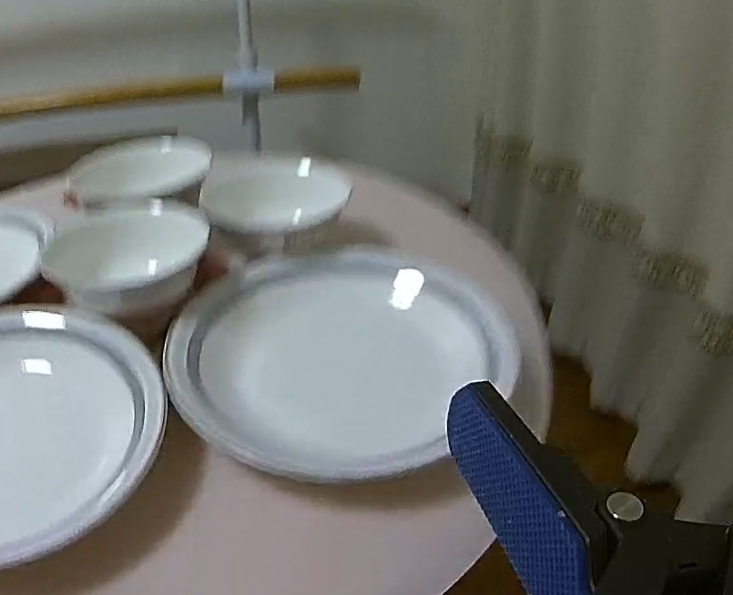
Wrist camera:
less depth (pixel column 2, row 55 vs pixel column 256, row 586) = pixel column 256, row 586
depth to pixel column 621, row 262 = 117.5 centimeters
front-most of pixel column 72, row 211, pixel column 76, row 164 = pixel column 72, row 211
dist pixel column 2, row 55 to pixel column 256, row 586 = 171.5 centimeters
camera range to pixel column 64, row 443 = 25.5 centimeters
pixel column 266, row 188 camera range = 44.6 centimeters
